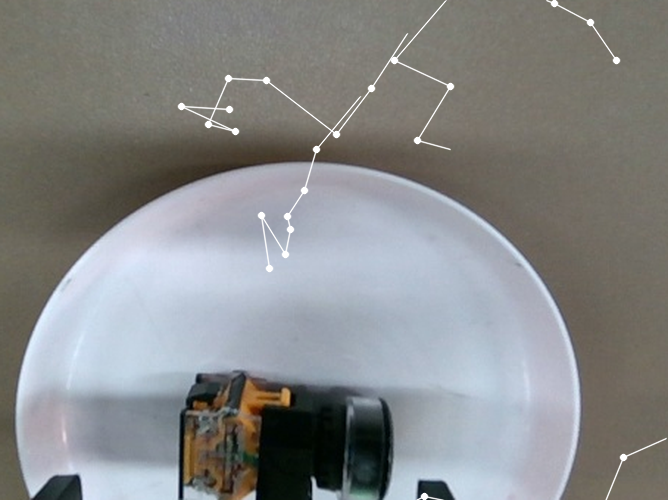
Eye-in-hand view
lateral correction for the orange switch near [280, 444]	right 7 millimetres
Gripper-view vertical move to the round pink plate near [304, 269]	up
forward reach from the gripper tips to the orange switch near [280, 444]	14 millimetres
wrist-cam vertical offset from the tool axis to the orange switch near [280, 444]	up 9 millimetres
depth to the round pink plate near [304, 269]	188 millimetres
